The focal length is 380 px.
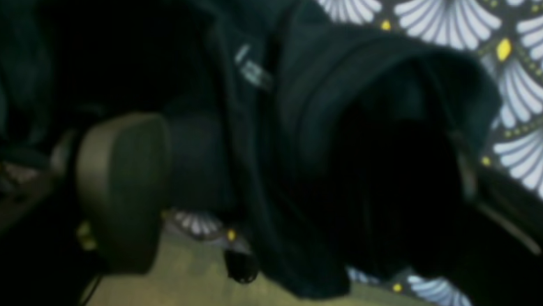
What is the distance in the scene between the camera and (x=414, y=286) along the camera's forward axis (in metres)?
0.154

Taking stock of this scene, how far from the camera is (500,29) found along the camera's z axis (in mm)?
125

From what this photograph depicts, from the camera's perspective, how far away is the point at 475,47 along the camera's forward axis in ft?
0.421

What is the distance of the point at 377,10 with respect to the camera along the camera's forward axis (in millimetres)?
137

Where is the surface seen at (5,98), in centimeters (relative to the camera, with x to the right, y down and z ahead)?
(-12.1, -2.4, 17.6)

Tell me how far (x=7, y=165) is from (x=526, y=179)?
25.6cm

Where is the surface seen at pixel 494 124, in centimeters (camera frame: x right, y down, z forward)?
(7.7, -1.0, 13.0)

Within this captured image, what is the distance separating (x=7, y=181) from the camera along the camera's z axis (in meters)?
0.225

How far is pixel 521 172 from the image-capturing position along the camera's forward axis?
13.1 centimetres

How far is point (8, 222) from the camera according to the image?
0.062 m

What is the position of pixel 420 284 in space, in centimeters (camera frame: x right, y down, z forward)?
(6.1, 5.4, 15.3)

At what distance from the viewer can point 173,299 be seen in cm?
116.4

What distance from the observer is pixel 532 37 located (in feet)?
0.400
